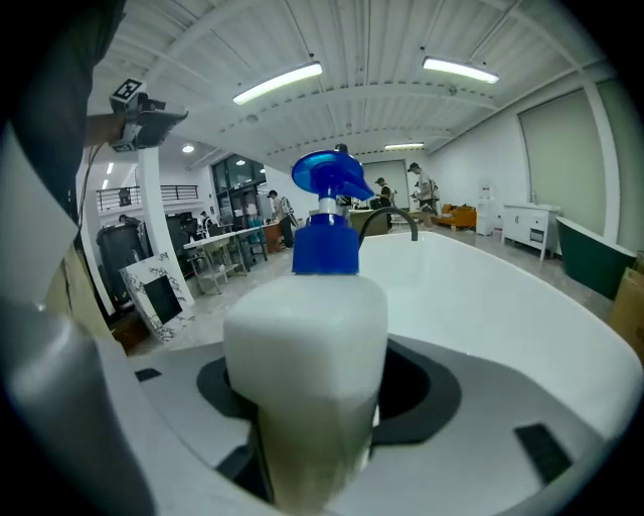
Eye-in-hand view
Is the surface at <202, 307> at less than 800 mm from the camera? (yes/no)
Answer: no
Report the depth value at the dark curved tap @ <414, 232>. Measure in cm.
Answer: About 49.5 cm from the camera.
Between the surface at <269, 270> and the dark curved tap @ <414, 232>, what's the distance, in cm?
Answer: The distance is about 252.6 cm.
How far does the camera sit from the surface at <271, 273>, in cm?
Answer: Close to 248.9 cm.
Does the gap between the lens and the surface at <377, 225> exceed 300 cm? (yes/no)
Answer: no
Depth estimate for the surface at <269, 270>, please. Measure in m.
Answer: Its depth is about 2.630 m.
